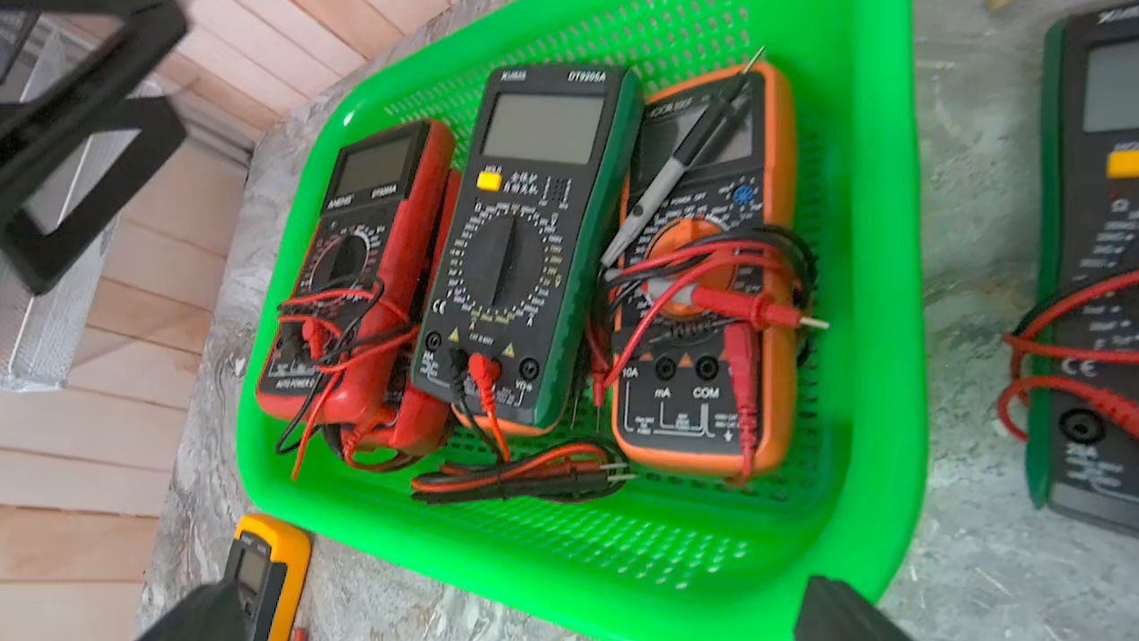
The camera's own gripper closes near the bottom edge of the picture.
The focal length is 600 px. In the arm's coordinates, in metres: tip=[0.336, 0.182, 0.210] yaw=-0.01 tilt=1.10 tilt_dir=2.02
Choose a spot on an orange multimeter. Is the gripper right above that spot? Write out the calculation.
Orange multimeter: pixel (704, 322)
Going straight down, the gripper lands at: (774, 612)
Offset right in the image ≈ -0.026 m
Offset up in the image ≈ 0.100 m
Image right, in the arm's axes = (cos(yaw), sin(yaw)) = (cos(-0.01), sin(-0.01)) = (1.000, -0.010)
Image up, in the arm's axes = (-sin(yaw), cos(yaw)) = (0.010, 1.000)
Move = offset right × image right + offset up × image up = -0.026 × (1.000, -0.010) + 0.100 × (0.010, 1.000) = (-0.025, 0.100) m
New position = tip + move = (0.336, 0.182) + (-0.025, 0.100) = (0.311, 0.282) m
Length of the move = √((-0.025)² + 0.100²) = 0.103 m
Lined up (within 0.02 m)? 0.103 ≥ 0.02, so no
